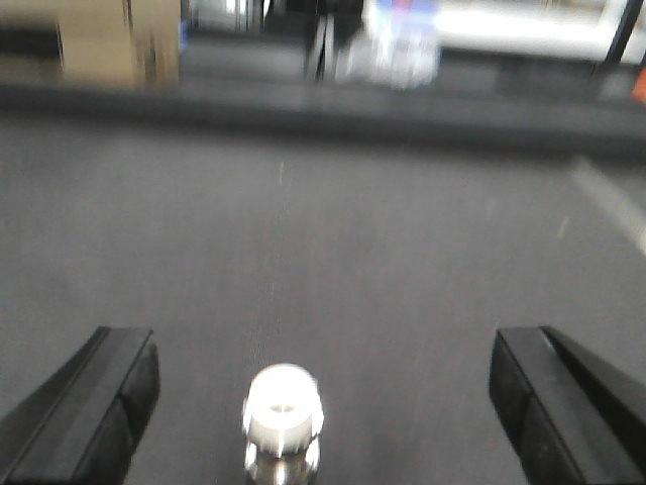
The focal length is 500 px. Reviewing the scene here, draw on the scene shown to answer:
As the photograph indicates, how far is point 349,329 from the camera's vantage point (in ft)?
1.664

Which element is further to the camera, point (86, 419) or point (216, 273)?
point (216, 273)

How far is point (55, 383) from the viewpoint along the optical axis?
0.286ft

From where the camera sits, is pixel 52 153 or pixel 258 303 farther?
pixel 52 153

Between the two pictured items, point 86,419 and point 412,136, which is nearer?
point 86,419

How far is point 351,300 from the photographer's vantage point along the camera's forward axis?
1.781ft

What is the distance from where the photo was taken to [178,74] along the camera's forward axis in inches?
39.30

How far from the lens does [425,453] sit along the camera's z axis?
1.316ft

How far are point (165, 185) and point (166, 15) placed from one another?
0.424 m

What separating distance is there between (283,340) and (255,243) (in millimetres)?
163

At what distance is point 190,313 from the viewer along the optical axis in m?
0.508

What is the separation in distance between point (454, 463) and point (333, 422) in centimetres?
9.9

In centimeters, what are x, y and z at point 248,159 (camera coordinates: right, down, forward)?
(-11.8, -10.8, 80.5)

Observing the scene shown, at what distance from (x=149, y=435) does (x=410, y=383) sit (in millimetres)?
225

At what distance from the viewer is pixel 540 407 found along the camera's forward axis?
0.084 m

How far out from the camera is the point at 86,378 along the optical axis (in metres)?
0.089

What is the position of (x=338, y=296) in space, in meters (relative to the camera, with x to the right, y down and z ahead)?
(0.018, 0.077, 0.548)
